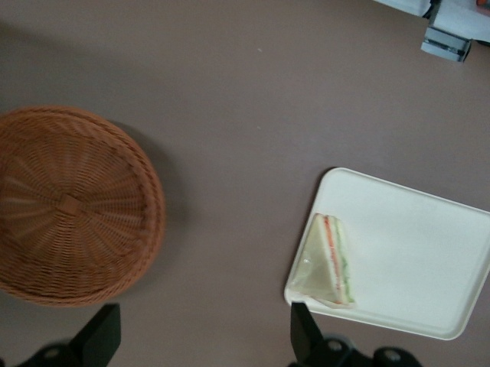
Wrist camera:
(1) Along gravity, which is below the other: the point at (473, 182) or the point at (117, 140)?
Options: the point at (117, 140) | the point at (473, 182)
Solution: the point at (473, 182)
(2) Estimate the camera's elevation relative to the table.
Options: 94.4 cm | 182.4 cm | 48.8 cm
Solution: 48.8 cm
